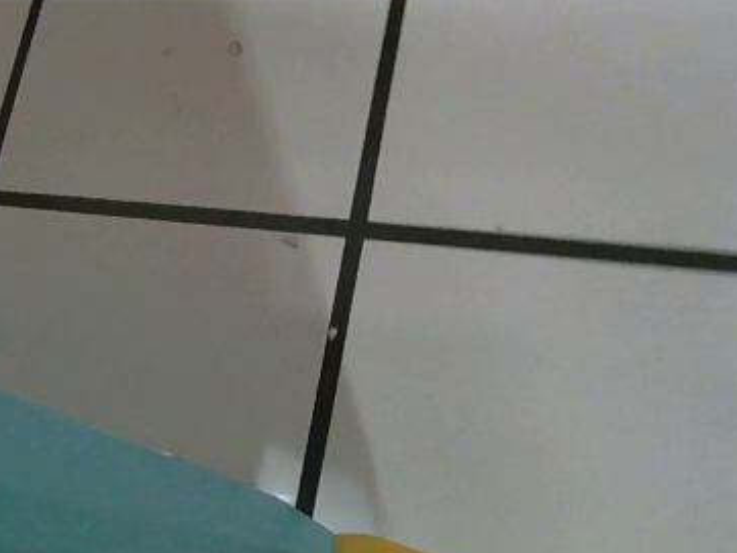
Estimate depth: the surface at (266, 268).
17.1 cm.
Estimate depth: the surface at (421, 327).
15.9 cm.
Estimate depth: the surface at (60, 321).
18.0 cm.
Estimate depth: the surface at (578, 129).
16.2 cm.
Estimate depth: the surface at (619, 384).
14.8 cm.
